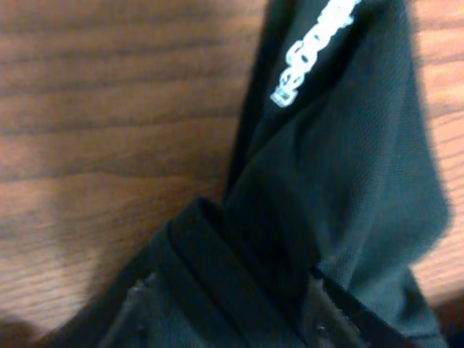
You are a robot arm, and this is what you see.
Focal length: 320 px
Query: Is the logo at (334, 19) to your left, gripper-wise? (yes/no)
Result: No
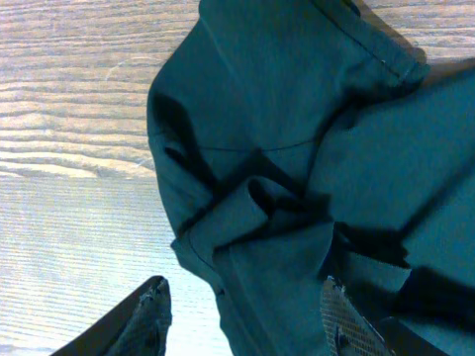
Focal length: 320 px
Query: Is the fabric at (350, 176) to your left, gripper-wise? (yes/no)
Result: No
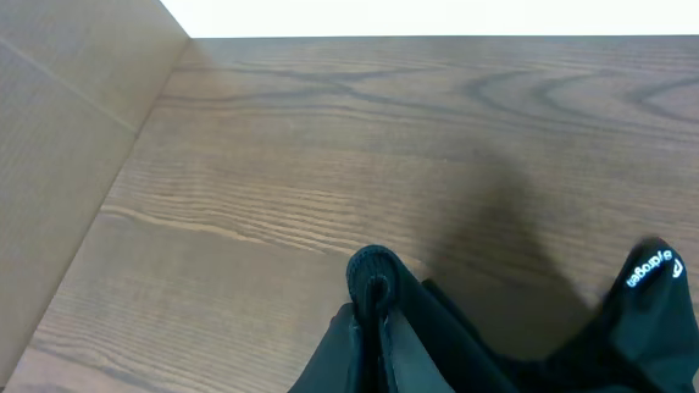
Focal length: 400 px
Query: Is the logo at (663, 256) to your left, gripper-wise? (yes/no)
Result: No
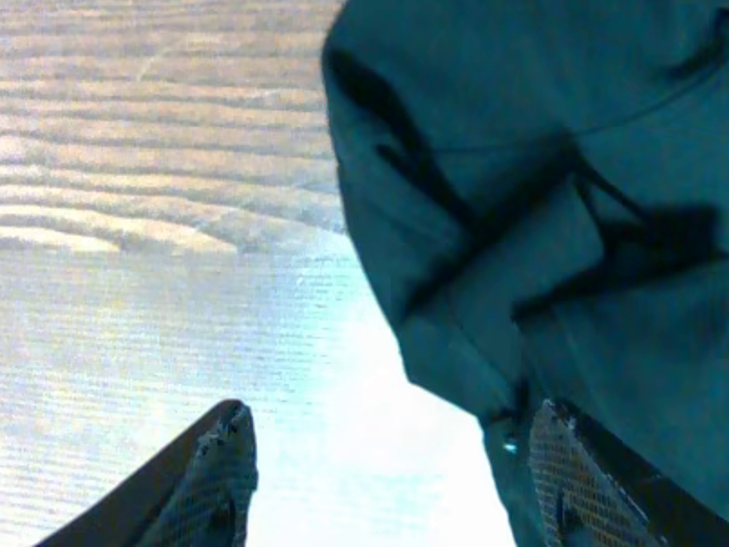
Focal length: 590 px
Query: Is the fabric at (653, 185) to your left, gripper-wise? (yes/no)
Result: No
